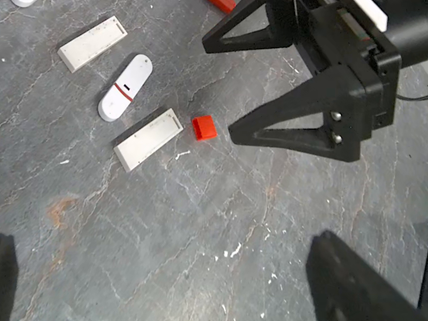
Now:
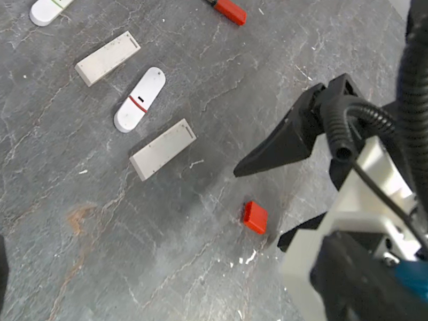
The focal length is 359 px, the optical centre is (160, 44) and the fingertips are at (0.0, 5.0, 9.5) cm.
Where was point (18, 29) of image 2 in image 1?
out of view
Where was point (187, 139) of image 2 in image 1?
[173, 130]
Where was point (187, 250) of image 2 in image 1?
[172, 244]
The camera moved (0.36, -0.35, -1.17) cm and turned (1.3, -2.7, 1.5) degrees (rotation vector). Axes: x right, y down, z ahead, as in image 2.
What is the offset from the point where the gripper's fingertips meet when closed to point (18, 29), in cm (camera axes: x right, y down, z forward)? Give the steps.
Match in image 1: out of view, so can't triangulate
Depth ≈ 25.9 cm
Right of the camera = (x - centre x) × depth / focal length = (18 - 160) × 25.9 / 359 = -10.2 cm
Down from the camera = (y - centre y) × depth / focal length = (29 - 44) × 25.9 / 359 = -1.1 cm
Offset = (right, down, depth) - fingertips = (-10.2, -1.1, 25.9) - (0.0, 5.0, 9.5) = (-10.2, -6.1, 16.4) cm
Would closing now pinch that exact spot? no
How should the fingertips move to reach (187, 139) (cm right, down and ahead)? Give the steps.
Match in image 1: (173, 130)
Lens distortion: small
Without the rotation = (173, 130) rotated by (-1.3, 2.7, -1.5) degrees = (192, 138)
Parallax in x = 192 - 187 = 5 px, too small to triangulate
Depth ≈ 27.9 cm
Right of the camera ≈ 2.1 cm
Down from the camera ≈ 6.9 cm
Offset = (right, down, depth) - fingertips = (2.1, 6.9, 27.9) - (0.0, 5.0, 9.5) = (2.1, 1.9, 18.4) cm
Would closing now pinch that exact spot? no
